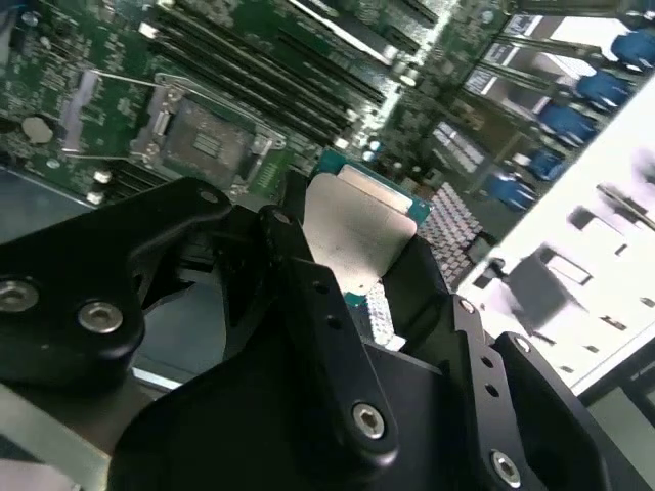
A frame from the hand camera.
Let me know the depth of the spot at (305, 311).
77 mm
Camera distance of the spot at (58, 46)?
275 mm
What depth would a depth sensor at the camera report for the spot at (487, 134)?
236 mm
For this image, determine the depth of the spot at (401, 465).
65 mm
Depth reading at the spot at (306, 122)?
309 mm
